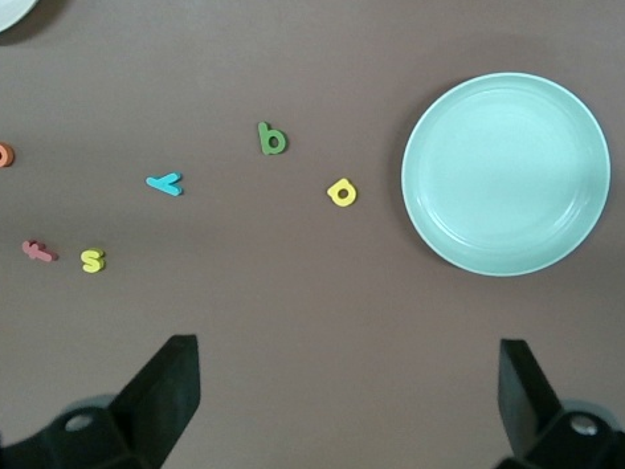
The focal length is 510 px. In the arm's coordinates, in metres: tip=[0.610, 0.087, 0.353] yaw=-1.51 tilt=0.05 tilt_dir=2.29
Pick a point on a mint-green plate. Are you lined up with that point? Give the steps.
Mint-green plate: pixel (506, 164)
Going straight down, the gripper lands at: (387, 170)
Gap right in the picture ≈ 0.118 m
Gap up in the picture ≈ 0.006 m
Picture right, in the arm's axes = (cos(yaw), sin(yaw)) = (cos(-1.51), sin(-1.51)) = (0.061, -0.998)
Picture up, in the arm's axes = (-sin(yaw), cos(yaw)) = (0.998, 0.061)
Move = gap right × picture right + gap up × picture up = 0.118 × (0.061, -0.998) + 0.006 × (0.998, 0.061) = (0.013, -0.117) m
Target = tip + move = (0.610, 0.087) + (0.013, -0.117) = (0.623, -0.030) m
Distance to move = √(0.013² + (-0.117)²) = 0.118 m
Lined up (within 0.02 m)? 0.118 ≥ 0.02, so no
